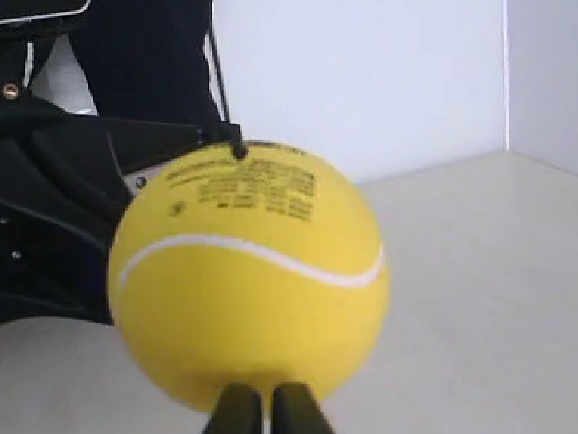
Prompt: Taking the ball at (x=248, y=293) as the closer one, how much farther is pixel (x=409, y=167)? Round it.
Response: about 87 centimetres

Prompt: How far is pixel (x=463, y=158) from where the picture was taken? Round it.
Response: about 101 centimetres

